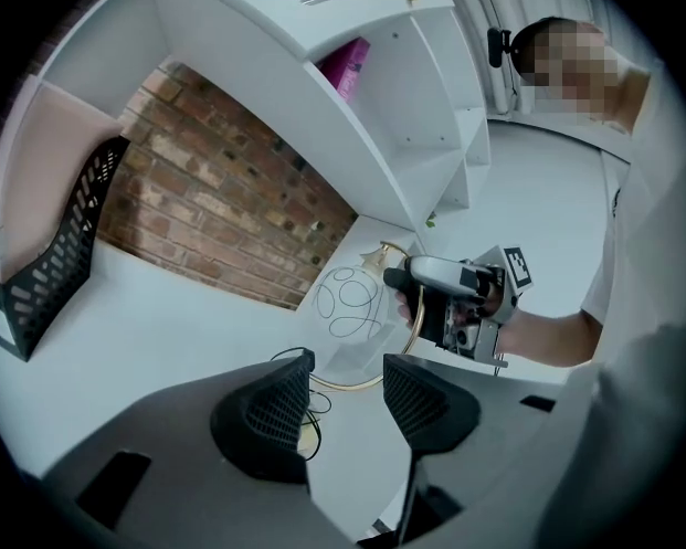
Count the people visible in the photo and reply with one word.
One
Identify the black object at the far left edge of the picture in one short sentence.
It is a black plastic basket or holder with rows of slots cut into it.
What's the z-distance of the spot seen at (351, 303) from the camera? [centimeters] Leave out the unit.
22.7
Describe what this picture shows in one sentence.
A wide-angle view past two dark gripper jaws shows a person in a white top using a hand-held device near a gold ring, with white shelving and a brick-patterned surface nearby.
